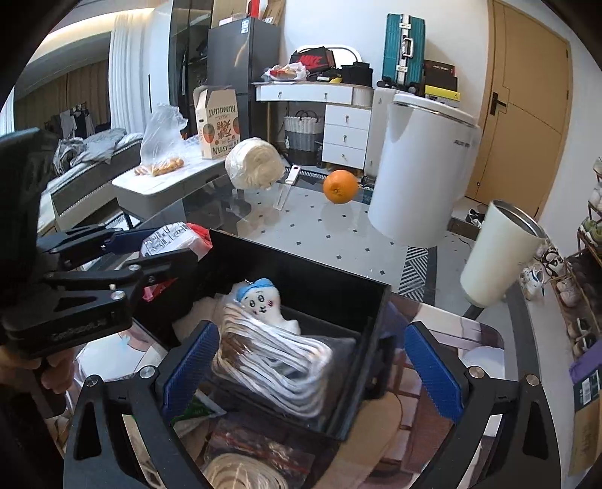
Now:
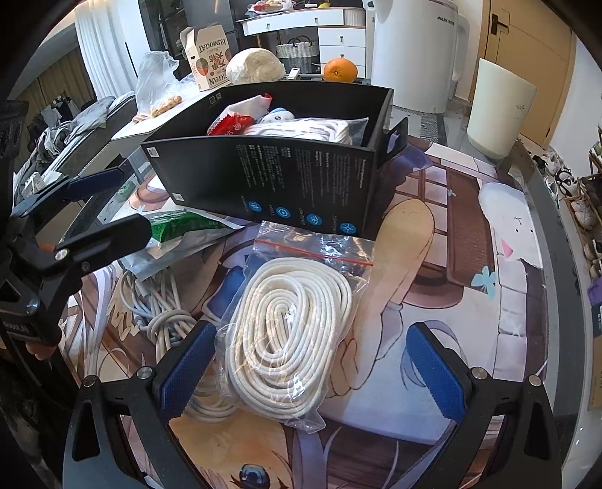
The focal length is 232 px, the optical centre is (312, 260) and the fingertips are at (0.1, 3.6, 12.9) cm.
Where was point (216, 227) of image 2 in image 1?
[201, 414]
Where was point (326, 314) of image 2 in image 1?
out of view
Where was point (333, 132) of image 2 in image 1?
[314, 365]
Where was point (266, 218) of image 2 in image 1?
[246, 413]
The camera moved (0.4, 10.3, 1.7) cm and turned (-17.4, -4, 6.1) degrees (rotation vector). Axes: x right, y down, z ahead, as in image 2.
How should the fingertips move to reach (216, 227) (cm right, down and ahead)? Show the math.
In image 1: (201, 414)
Lens distortion: too large to triangulate
Estimated depth ≈ 15.1 cm
Right of the camera ≈ -6.7 cm
Down from the camera ≈ -2.4 cm
Offset = (right, down, depth) - fingertips = (-6.7, -2.4, 15.1) - (0.1, 3.6, 12.9) = (-6.8, -6.0, 2.2) cm
Is that point where the fingertips would close? no
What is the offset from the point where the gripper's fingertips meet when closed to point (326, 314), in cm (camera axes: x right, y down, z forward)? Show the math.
In image 1: out of view, so can't triangulate
Estimated depth ≈ 10.9 cm
Right of the camera = (x - centre x) · depth / focal length = (326 - 312) · 10.9 / 232 = 0.7 cm
Down from the camera = (y - centre y) · depth / focal length = (314 - 260) · 10.9 / 232 = 2.5 cm
Offset = (right, down, depth) - fingertips = (0.7, 2.5, 10.9) - (0.1, 3.6, 12.9) = (0.6, -1.1, -2.0) cm
Is that point where the fingertips would close? maybe
